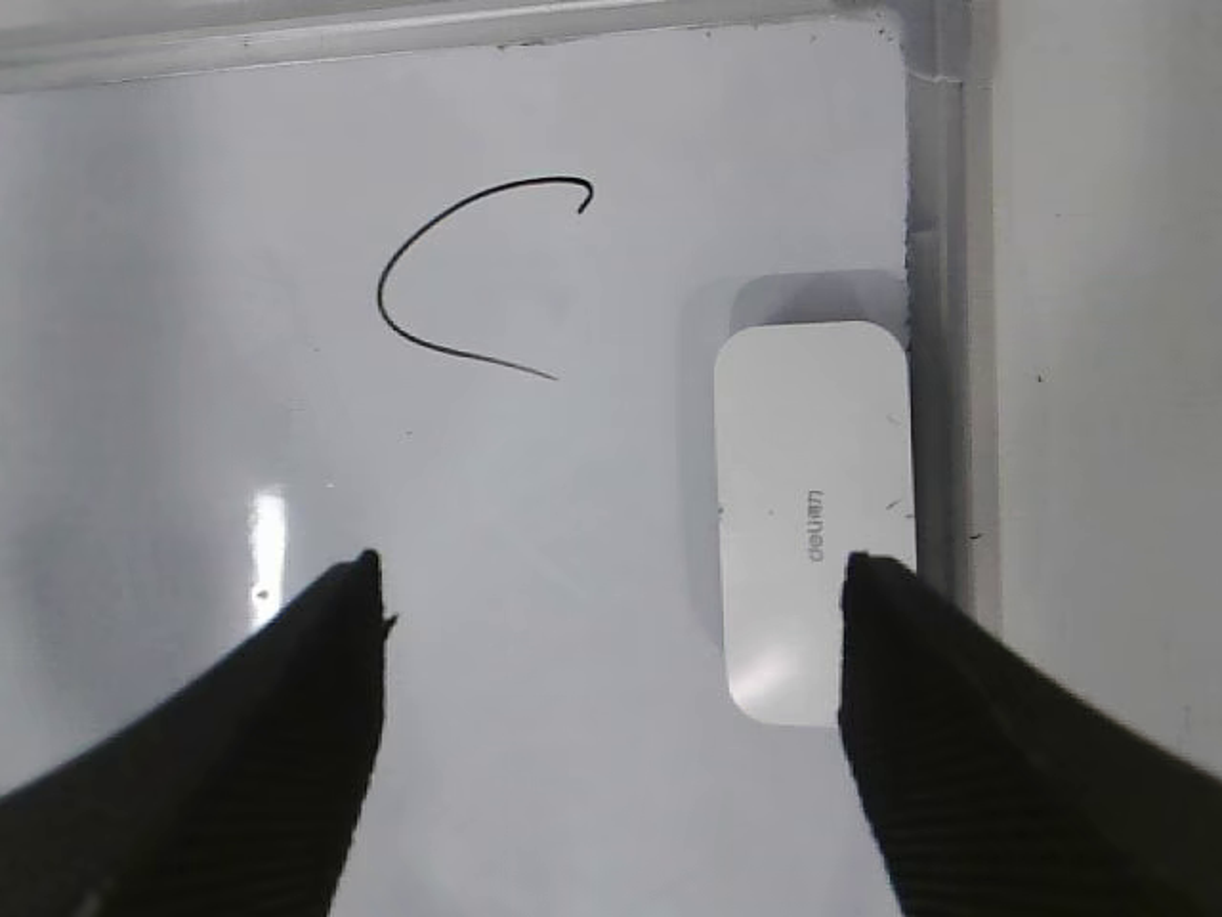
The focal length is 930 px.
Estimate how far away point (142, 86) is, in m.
0.370
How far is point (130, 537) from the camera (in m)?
0.379
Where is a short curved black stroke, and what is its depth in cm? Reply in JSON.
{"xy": [545, 180], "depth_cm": 33.8}
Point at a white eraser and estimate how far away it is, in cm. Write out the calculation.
Pixel: (812, 421)
Edge pixels: (808, 325), (825, 724)
Apparent size = sqrt((825 - 808)^2 + (724 - 325)^2) = 399 px
Actual size: about 12.7 cm
Depth = focal length * actual size / apparent size = 930 * 12.7 / 399 = 29.6 cm
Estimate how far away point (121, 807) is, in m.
0.068
